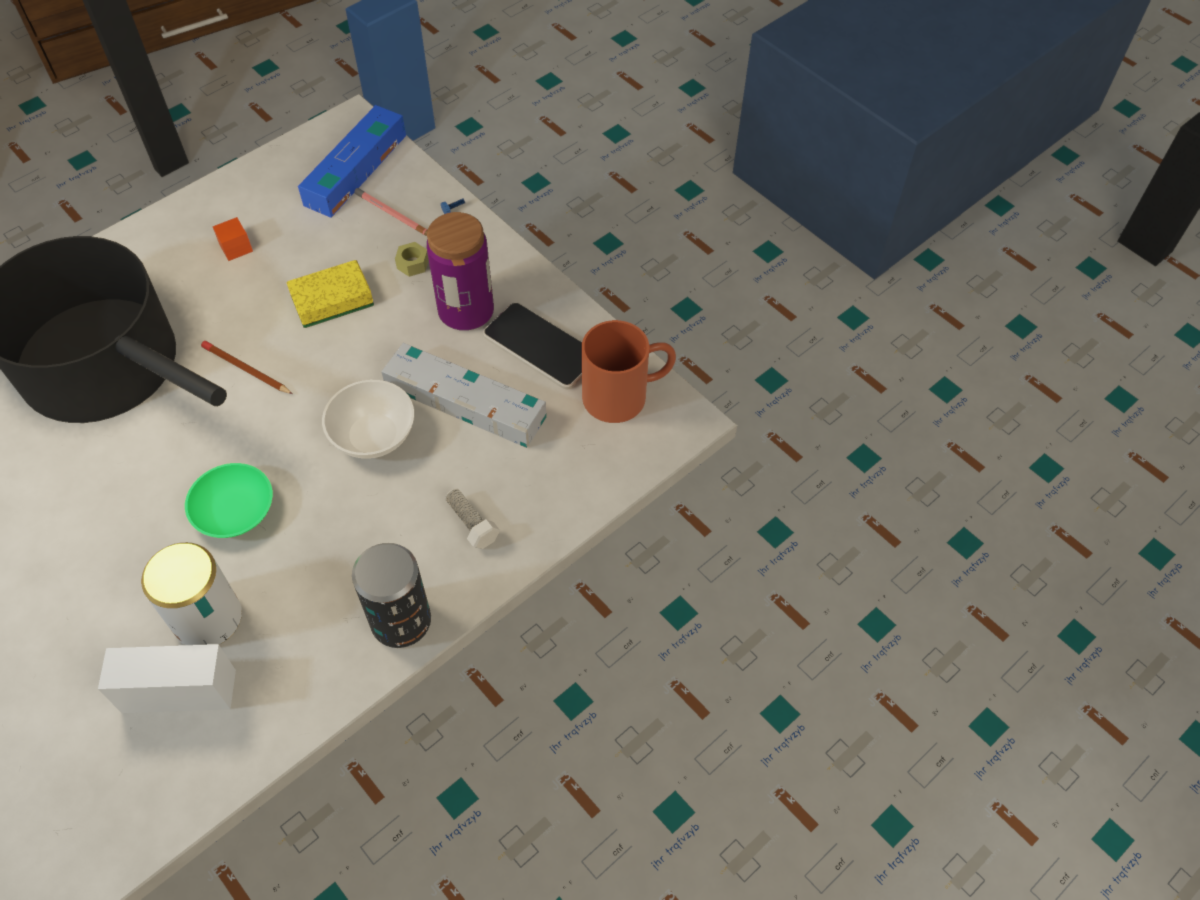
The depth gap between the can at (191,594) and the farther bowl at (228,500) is 0.18 m.
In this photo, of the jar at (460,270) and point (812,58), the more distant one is point (812,58).
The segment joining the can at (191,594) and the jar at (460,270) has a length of 0.48 m.
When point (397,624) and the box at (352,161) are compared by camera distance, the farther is the box at (352,161).
